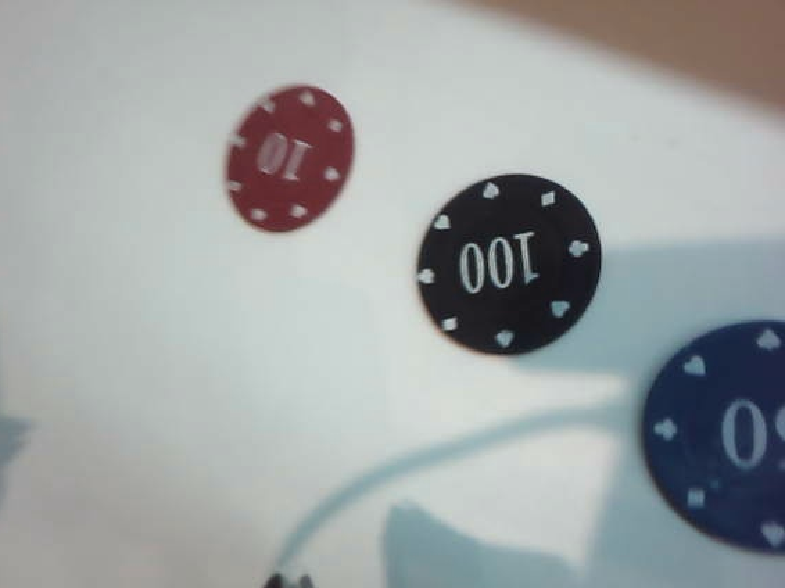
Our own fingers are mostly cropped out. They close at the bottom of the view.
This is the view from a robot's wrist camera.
For the black chip, what's the left/right correction for the gripper in centimeters? Round it. Format: JSON Use signs: + is right.
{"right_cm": 4}
what's the forward distance to the black chip from the fingertips along the tool axis
(Unit: centimeters) Round it. Format: JSON
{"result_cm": 6}
